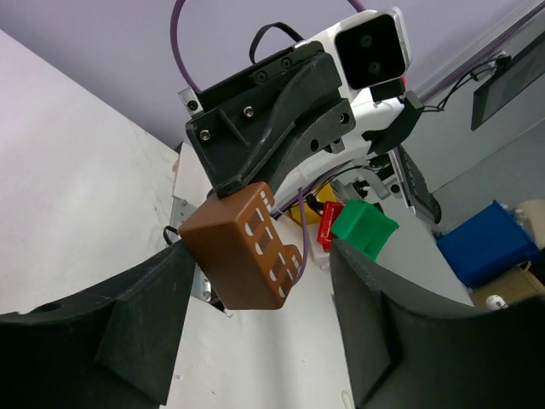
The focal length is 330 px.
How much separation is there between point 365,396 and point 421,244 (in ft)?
4.630

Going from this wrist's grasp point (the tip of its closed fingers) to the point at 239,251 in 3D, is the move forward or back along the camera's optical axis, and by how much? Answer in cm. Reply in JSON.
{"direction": "back", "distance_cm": 1.8}

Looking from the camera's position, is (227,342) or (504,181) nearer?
(227,342)

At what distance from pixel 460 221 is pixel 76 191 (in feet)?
4.857

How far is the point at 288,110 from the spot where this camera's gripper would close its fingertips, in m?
0.094

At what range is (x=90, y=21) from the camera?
0.583m

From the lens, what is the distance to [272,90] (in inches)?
8.44

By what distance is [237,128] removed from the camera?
0.205 m

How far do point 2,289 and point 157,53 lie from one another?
48.9 centimetres

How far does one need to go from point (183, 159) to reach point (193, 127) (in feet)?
1.810

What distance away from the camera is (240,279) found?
0.454 ft

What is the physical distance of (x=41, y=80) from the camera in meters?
0.554

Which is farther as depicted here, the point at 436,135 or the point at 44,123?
the point at 436,135

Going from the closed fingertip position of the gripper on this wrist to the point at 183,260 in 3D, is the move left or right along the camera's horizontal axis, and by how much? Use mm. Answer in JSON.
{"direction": "left", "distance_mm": 29}

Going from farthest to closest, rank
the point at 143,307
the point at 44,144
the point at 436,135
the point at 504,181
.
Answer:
the point at 504,181 → the point at 436,135 → the point at 44,144 → the point at 143,307

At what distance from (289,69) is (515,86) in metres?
0.661

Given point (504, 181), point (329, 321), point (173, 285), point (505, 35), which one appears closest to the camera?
point (173, 285)

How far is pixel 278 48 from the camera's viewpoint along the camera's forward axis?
0.660 meters

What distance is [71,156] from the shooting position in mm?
504

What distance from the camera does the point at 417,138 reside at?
110.9 cm

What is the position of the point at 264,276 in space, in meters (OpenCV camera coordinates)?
(-0.005, 0.028, 0.133)

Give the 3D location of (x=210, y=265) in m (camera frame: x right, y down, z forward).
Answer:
(-0.028, 0.025, 0.140)

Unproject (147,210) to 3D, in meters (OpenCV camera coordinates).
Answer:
(-0.221, 0.007, 0.562)

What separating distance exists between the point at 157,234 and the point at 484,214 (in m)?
1.371

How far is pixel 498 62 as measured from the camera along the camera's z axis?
0.618 metres

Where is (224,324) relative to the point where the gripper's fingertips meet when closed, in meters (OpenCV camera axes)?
(-0.076, 0.161, 0.375)

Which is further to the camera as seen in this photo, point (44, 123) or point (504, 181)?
point (504, 181)
